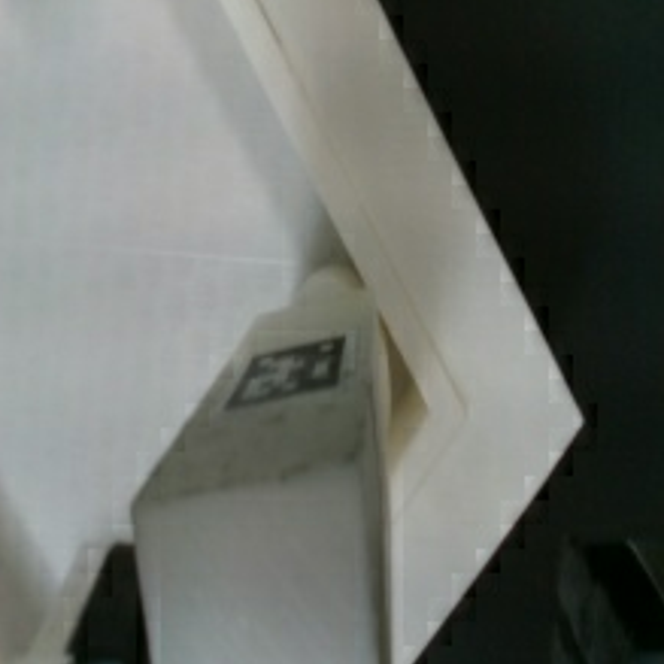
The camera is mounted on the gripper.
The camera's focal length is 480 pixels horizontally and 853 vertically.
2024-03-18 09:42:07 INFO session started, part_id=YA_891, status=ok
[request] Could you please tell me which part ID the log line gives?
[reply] YA_891
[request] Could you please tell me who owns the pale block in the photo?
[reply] I can't tell from the photo.
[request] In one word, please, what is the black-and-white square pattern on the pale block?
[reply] Marker
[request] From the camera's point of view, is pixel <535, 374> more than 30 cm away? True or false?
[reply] False
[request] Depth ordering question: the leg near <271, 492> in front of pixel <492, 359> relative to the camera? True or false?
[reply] True
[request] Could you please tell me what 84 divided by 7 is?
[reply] It is 12.
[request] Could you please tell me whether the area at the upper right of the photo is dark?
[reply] Yes, the upper right area is dark.
